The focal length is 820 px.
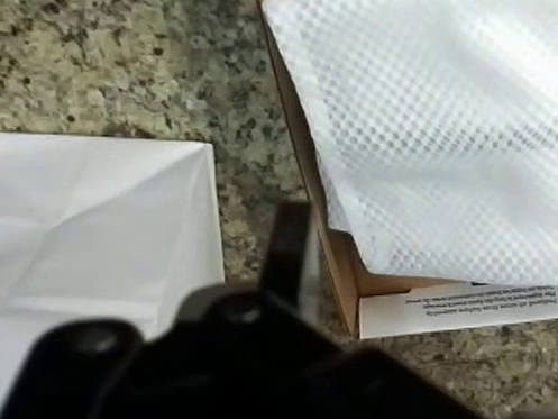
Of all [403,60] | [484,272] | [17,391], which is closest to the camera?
[17,391]

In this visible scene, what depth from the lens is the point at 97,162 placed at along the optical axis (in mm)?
502

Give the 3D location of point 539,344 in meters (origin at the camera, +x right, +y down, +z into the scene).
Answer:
(0.183, 0.095, 0.568)

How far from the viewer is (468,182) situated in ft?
1.437

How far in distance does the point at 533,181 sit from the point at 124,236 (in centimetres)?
22.1

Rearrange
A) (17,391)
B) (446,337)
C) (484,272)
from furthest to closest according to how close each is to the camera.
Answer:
(446,337) → (484,272) → (17,391)

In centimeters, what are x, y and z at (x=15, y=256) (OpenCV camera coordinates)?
(-13.2, 2.3, 44.2)

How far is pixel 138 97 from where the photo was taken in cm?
49.8

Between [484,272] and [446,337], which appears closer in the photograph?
[484,272]

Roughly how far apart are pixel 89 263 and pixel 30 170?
0.092 metres

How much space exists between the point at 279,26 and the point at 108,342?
0.301 m

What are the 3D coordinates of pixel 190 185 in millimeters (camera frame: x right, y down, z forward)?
(-50, -14, 482)

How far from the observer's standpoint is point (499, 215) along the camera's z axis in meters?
0.444

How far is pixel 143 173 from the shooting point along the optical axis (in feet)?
1.624

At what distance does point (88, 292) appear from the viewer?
0.419 meters

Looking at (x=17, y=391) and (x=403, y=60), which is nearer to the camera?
(x=17, y=391)

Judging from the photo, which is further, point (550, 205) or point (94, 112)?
point (94, 112)

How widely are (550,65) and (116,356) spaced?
1.113 feet

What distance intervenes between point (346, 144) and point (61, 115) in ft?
0.594

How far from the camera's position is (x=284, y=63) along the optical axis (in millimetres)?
431

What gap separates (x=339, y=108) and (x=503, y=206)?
106 mm

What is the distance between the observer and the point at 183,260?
45.4 centimetres

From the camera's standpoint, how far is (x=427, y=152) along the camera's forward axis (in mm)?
432
